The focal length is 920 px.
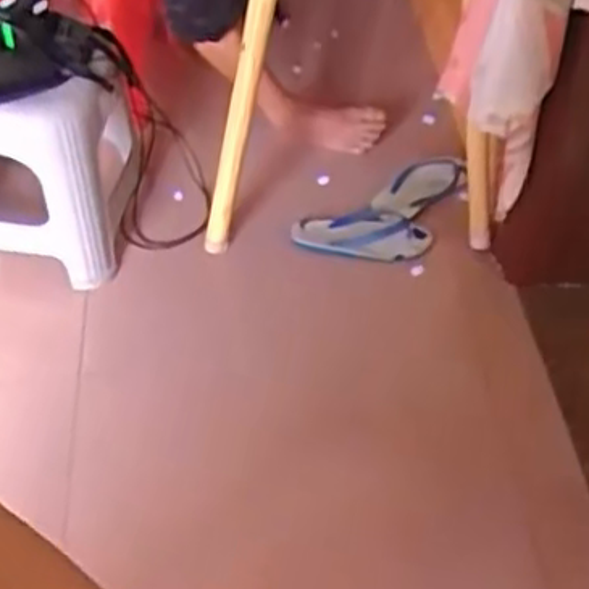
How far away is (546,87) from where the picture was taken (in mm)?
1195

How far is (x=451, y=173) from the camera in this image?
162.2cm

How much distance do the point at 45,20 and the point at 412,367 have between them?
76.1 centimetres

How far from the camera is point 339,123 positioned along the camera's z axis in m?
1.704

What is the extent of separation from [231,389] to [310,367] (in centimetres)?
13.6

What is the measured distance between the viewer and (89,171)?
1368 millimetres

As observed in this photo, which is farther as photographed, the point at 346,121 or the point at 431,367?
the point at 346,121

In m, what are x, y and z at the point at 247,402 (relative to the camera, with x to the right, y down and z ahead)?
(-0.077, 0.179, 1.542)

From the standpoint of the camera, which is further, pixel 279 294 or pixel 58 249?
pixel 279 294

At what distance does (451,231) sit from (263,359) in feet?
1.290

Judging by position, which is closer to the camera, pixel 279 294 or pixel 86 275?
pixel 86 275

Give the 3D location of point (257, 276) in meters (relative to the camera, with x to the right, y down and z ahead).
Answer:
(-0.062, -0.030, 1.555)

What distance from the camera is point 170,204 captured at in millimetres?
1594

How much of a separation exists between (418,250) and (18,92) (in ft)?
2.266

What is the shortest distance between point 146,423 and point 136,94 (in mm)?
533

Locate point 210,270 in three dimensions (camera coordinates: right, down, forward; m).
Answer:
(-0.140, -0.041, 1.551)

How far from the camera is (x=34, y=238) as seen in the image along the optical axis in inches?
55.01

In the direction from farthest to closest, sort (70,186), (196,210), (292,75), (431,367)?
(292,75) → (196,210) → (431,367) → (70,186)

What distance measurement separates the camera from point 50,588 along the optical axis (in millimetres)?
305

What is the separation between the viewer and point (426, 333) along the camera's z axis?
1492mm

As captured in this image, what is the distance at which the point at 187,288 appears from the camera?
1551 mm

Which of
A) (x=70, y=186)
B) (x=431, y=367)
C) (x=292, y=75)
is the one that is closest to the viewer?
(x=70, y=186)

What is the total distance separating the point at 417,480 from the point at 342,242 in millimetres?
416
